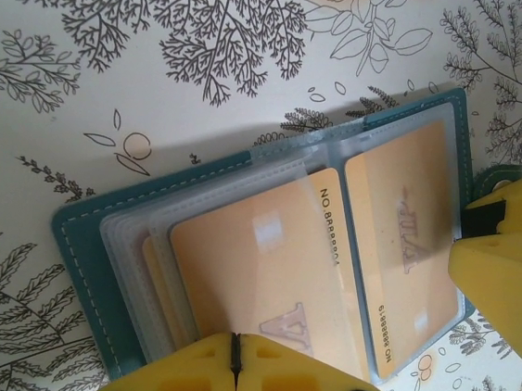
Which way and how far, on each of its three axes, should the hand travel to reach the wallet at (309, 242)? Right 0.8 in, up 0.8 in, forward 0.8 in.
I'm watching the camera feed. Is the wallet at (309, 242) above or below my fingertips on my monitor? Above.
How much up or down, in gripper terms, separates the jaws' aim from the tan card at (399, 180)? Up 1.2 in.
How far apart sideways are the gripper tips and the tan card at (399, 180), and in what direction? Right 2.2 in.
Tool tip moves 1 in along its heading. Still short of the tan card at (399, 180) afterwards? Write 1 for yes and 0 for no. 1
